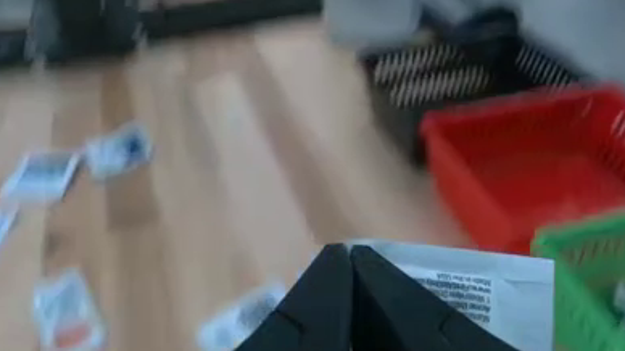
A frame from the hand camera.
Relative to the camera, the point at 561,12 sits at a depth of 264.0 cm.
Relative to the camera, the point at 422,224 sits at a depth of 35.5 cm.
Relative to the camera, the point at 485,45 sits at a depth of 46.1 cm.
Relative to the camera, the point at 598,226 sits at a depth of 27.3 cm.
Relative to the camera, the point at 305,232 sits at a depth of 35.3 cm.
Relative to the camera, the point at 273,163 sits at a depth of 41.2 cm.
